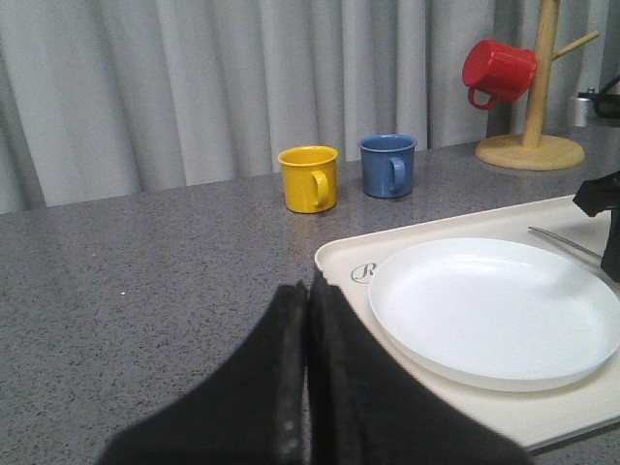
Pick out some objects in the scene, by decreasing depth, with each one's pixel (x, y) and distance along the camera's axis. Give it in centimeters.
wooden mug rack: [533, 149]; 74.1 cm
red mug: [504, 72]; 66.2 cm
gray curtain: [99, 99]; 66.0 cm
blue mug: [387, 160]; 61.3 cm
yellow mug: [308, 172]; 58.2 cm
white plate: [499, 315]; 38.4 cm
cream tray: [538, 419]; 29.2 cm

